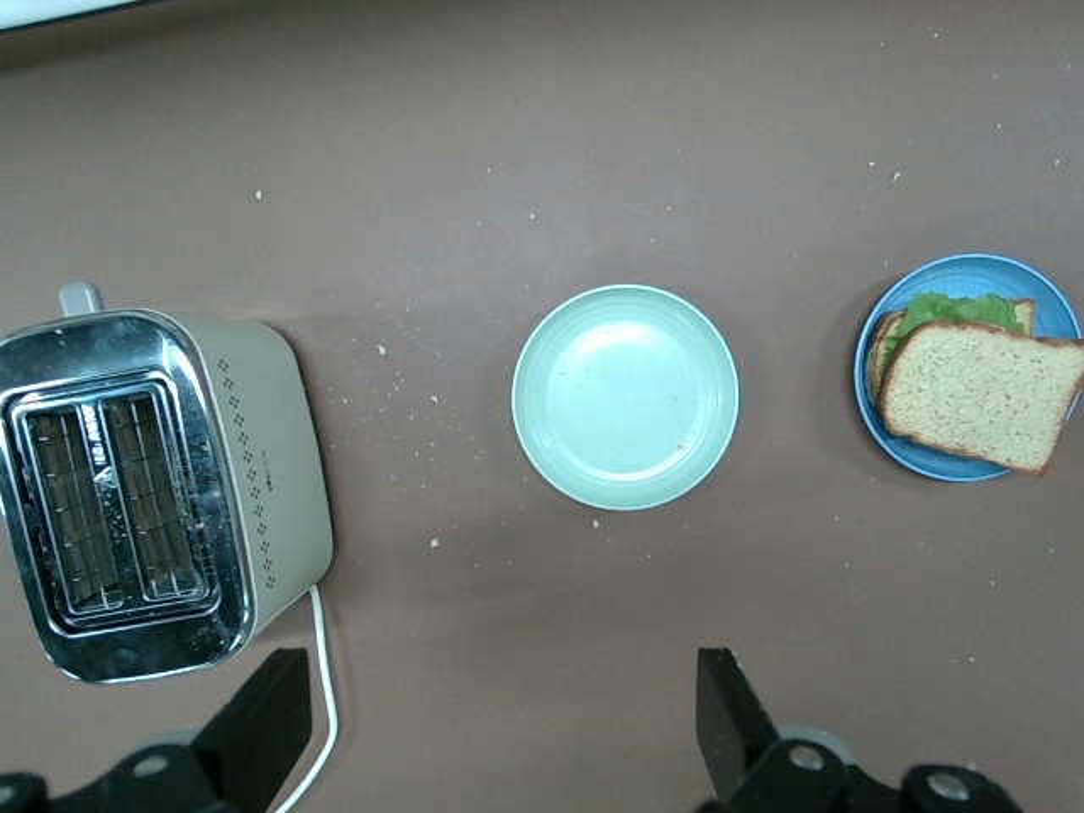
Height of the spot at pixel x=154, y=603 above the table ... 18.1 cm.
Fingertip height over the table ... 44.4 cm.
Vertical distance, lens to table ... 60.2 cm.
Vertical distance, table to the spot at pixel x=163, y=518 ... 15.8 cm.
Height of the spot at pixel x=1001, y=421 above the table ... 6.2 cm.
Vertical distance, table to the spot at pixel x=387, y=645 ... 0.0 cm.
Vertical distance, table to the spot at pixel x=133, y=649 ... 18.5 cm.
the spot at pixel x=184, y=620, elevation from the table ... 18.3 cm.
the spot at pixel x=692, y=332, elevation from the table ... 1.6 cm.
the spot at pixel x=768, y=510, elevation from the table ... 0.0 cm.
